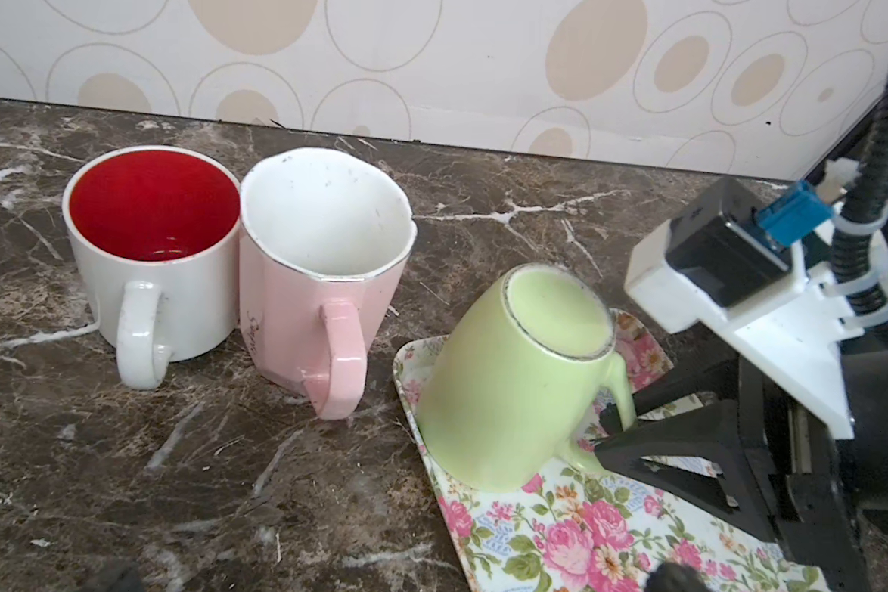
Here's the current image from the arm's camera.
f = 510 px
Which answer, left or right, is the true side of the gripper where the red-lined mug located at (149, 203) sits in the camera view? left
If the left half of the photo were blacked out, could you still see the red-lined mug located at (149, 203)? no
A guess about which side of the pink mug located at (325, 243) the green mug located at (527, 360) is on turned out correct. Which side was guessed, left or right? right
